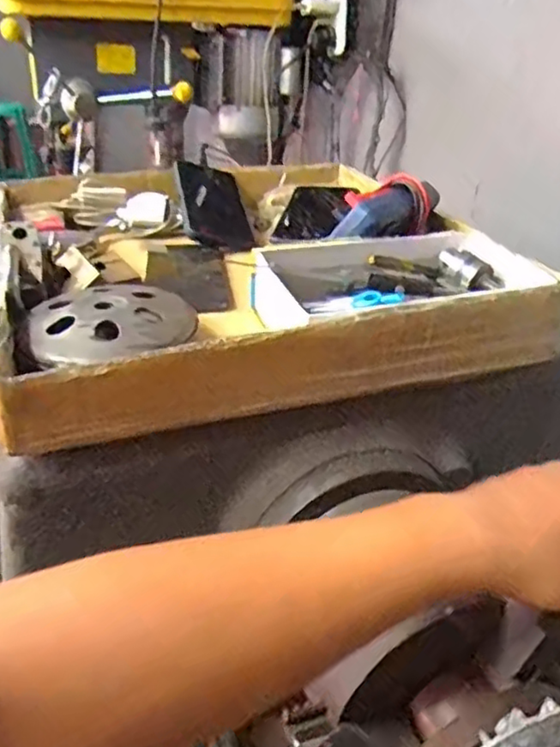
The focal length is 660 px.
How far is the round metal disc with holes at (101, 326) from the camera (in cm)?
49.2
